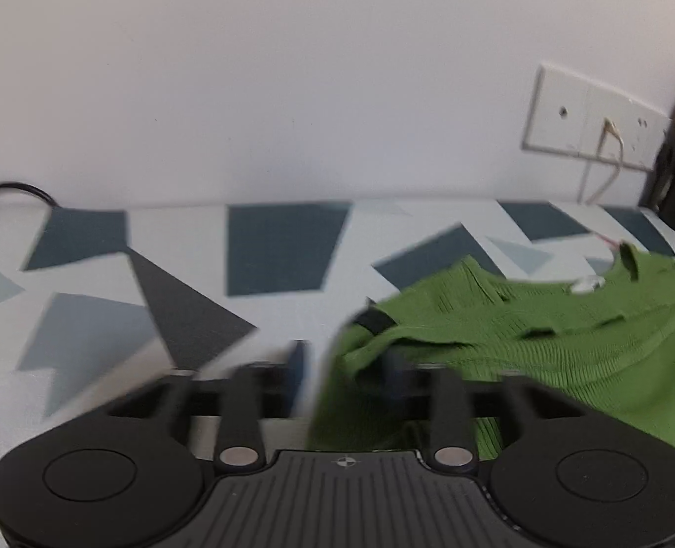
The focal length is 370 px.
Prompt: When you look at this picture and think about how far things are from the camera, which would you say is nearer, the green knit shirt located at (566, 325) or the table located at (275, 247)?
Options: the green knit shirt | the table
Response: the green knit shirt

Prompt: What is the direct line distance between the green knit shirt located at (566, 325) and the table located at (275, 247)?
Options: 5.7 cm | 20.8 cm | 39.8 cm | 10.9 cm
Response: 20.8 cm

Prompt: which is nearer, the point at (415, 38) or the point at (403, 321)
Options: the point at (415, 38) | the point at (403, 321)
Response: the point at (403, 321)

Prompt: Identify whichever of the point at (536, 150) and the point at (199, 228) lies farther from the camera.
Options: the point at (536, 150) | the point at (199, 228)
Response: the point at (536, 150)

Prompt: Let me know the depth of the point at (580, 89).
Options: 57.8 cm | 15.9 cm | 30.3 cm
Response: 30.3 cm

Prompt: Straight-line distance, the point at (434, 452) to the point at (653, 275)?
Options: 35.0 cm | 10.1 cm | 5.4 cm | 18.8 cm
Response: 35.0 cm

Prompt: How far off is the point at (653, 275) from whoever took this picture?
Options: 86.9 cm | 47.4 cm | 14.0 cm | 25.8 cm
Response: 25.8 cm

